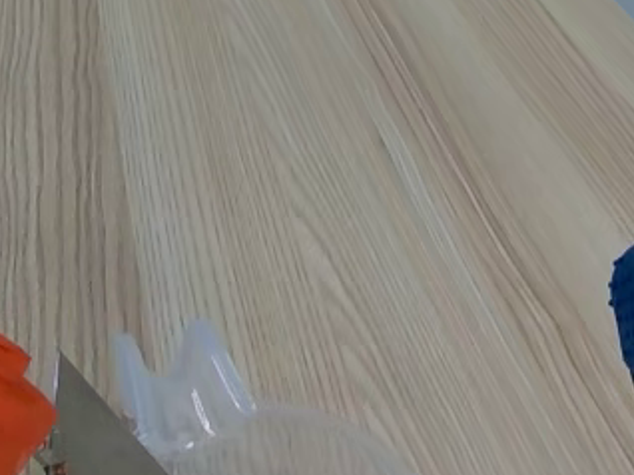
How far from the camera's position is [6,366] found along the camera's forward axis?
0.087 m

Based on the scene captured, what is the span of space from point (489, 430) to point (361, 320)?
0.071 meters

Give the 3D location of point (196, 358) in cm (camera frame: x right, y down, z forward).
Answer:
(-3.2, 3.3, 21.3)

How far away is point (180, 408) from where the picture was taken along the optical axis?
0.204 metres

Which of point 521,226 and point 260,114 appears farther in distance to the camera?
point 260,114

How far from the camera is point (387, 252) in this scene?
14.46 inches

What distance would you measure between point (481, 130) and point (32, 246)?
0.821 feet

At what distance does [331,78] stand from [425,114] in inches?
2.33

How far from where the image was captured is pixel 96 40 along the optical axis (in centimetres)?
45.2

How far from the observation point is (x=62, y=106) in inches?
15.99

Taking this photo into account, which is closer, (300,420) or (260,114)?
(300,420)

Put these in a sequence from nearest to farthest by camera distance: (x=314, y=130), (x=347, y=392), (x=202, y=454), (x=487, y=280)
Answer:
(x=202, y=454)
(x=347, y=392)
(x=487, y=280)
(x=314, y=130)

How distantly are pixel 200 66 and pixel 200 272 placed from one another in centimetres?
15.5

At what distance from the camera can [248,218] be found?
36.9cm

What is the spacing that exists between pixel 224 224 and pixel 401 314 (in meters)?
0.092

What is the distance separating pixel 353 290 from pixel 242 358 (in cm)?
6.3

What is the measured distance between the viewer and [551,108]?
475 millimetres

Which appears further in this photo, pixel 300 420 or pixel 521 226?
pixel 521 226

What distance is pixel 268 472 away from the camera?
27.9cm

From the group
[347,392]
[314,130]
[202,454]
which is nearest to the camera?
[202,454]

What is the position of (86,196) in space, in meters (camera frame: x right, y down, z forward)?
(-0.104, -0.019, 0.363)

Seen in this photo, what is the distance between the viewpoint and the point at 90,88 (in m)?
0.419

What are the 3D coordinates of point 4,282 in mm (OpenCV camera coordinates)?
(-126, 18, 323)
